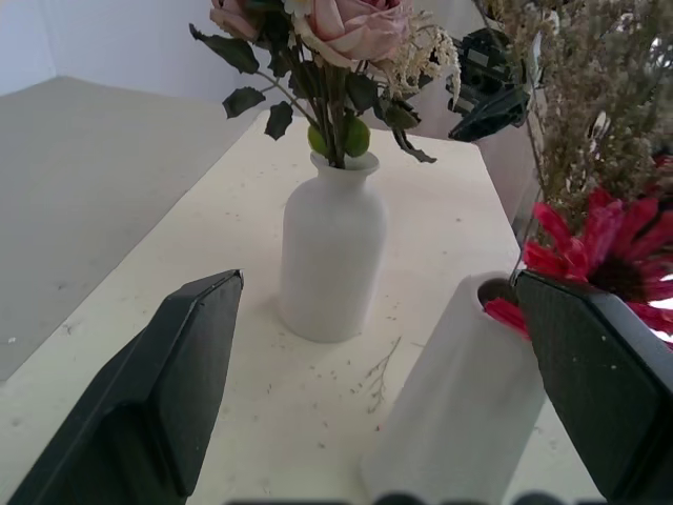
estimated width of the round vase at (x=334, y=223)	7 centimetres
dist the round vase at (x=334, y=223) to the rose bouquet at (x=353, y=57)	11 centimetres
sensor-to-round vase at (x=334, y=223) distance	26 centimetres
